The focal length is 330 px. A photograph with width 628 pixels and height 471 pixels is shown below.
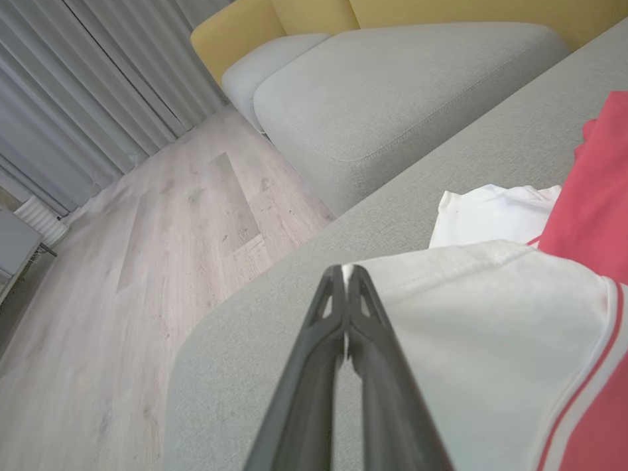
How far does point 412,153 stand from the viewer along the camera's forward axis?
0.591m

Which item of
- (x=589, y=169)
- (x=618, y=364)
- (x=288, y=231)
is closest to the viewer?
(x=618, y=364)

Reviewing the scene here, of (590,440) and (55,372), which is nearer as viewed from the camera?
(590,440)

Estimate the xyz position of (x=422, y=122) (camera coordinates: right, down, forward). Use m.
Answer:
(0.200, -0.210, 0.589)

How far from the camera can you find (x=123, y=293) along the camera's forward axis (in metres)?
1.499

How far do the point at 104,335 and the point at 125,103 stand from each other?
8.600 ft

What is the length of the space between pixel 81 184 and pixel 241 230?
9.302ft

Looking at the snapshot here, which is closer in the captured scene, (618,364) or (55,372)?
(618,364)

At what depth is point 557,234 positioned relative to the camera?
0.692 ft

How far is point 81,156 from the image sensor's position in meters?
3.243

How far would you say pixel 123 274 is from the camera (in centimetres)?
166.0

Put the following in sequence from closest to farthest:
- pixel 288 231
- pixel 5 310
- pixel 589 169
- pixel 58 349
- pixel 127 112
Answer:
pixel 589 169, pixel 288 231, pixel 58 349, pixel 5 310, pixel 127 112

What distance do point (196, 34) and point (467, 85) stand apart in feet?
8.563

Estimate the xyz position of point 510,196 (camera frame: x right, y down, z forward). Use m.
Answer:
(0.175, -0.036, 0.274)

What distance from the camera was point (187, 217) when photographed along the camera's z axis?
1.752 m

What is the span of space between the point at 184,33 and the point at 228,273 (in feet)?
9.368

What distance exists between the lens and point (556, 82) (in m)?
0.400

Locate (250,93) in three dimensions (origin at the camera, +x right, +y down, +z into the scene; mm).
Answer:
(-304, -684, 1617)

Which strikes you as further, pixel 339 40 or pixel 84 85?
pixel 84 85

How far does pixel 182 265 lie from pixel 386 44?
1.127m

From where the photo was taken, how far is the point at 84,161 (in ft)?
10.717

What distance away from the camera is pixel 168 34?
3032mm

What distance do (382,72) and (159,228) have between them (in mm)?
1514
